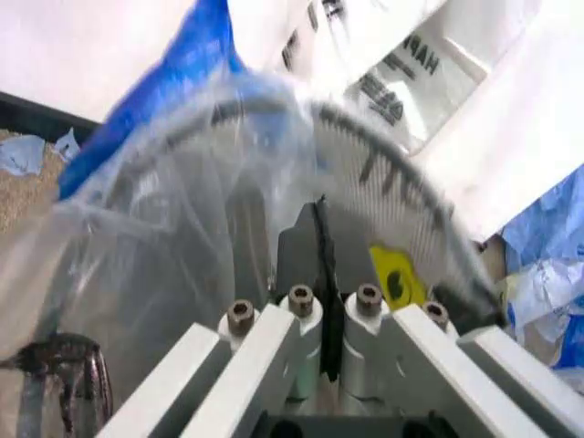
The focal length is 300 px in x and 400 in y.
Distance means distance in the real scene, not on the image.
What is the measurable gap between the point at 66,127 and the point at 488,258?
38.58 inches

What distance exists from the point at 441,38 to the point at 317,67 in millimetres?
163

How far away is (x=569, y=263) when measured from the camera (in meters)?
0.722

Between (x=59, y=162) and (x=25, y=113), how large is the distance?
0.205 ft

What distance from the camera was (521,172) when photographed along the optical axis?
0.586 m

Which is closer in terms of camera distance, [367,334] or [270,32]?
[367,334]

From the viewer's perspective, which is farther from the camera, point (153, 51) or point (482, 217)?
point (482, 217)

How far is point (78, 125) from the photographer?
1.433 ft

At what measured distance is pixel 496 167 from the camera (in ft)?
1.874

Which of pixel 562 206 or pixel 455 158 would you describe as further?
pixel 562 206

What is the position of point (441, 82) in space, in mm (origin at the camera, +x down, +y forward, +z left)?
(-139, 400, -202)

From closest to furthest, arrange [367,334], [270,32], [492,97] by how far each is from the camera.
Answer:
1. [367,334]
2. [270,32]
3. [492,97]

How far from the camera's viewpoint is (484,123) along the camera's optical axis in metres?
0.499

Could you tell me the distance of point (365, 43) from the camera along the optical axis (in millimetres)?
326

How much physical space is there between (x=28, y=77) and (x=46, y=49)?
4.8cm

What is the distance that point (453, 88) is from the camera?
1.310 feet

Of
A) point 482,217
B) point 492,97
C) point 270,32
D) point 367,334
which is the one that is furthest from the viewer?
point 482,217

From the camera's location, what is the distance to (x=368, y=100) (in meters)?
0.433

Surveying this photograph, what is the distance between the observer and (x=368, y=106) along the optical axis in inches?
17.16

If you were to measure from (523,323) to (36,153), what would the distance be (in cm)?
99.8

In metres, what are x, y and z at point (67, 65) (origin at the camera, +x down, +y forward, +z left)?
(-0.152, 0.385, 0.293)

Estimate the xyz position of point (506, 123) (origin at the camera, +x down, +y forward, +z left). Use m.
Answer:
(-0.122, 0.501, -0.365)

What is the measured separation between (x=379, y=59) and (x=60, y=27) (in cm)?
37.9
